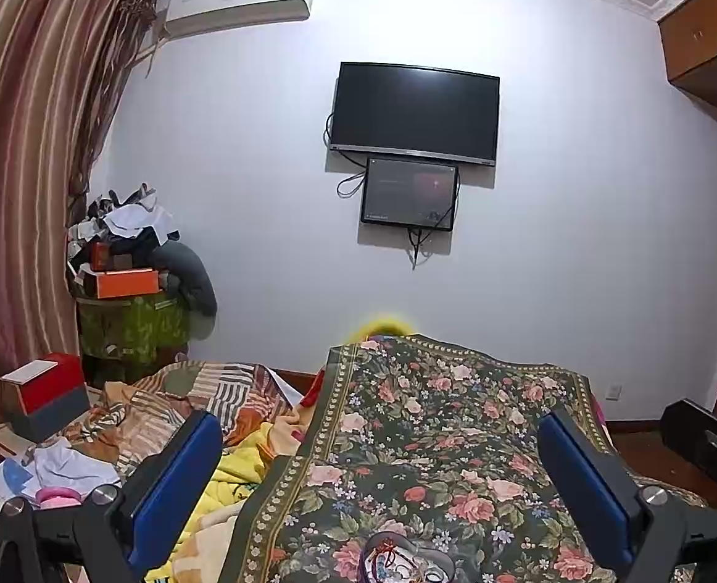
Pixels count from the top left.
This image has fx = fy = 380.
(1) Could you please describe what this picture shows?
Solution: The picture shows a room with two screens mounted on a white wall, a cover with a flower pattern in the foreground, rumpled fabrics and piled belongings to the left, and gripper fingers with blue pads at the lower edges.
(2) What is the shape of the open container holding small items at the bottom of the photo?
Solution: The container appears to be heart-shaped.
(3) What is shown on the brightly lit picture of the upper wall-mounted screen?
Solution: Nothing; the upper screen is dark.
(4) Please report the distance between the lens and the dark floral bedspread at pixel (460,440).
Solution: ~26.4 in.
